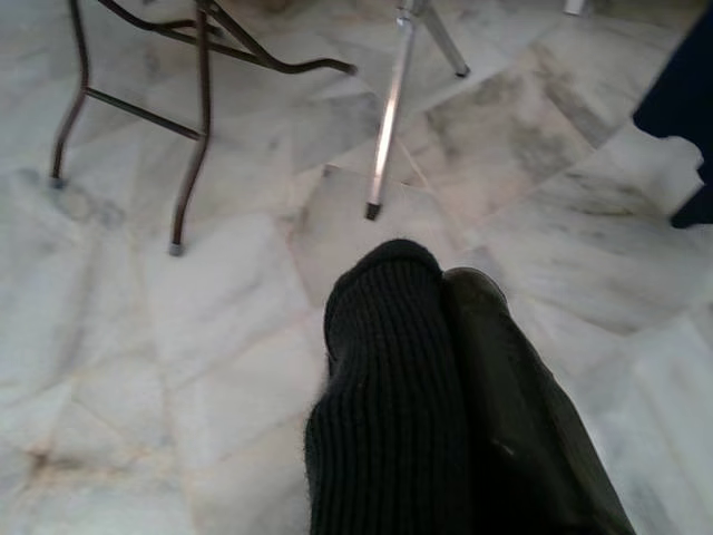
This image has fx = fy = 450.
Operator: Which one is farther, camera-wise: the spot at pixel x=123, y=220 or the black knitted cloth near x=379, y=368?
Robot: spot at pixel x=123, y=220
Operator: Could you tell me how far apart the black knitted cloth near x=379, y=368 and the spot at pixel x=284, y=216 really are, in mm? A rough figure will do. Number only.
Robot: 842
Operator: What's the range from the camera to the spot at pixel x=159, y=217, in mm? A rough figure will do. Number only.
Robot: 927
